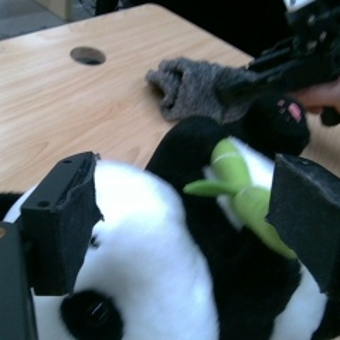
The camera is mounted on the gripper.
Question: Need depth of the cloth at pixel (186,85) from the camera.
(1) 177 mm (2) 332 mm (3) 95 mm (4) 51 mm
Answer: (2)

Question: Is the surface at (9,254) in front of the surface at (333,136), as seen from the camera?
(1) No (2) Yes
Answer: (2)

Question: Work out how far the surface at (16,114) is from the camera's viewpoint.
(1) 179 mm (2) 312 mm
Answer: (2)

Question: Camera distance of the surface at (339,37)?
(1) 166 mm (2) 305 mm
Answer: (2)

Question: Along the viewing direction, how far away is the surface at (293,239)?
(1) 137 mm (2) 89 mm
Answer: (2)

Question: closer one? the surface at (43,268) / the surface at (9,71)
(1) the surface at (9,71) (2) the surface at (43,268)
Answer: (2)

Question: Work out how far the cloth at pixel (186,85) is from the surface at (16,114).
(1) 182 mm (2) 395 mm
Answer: (1)

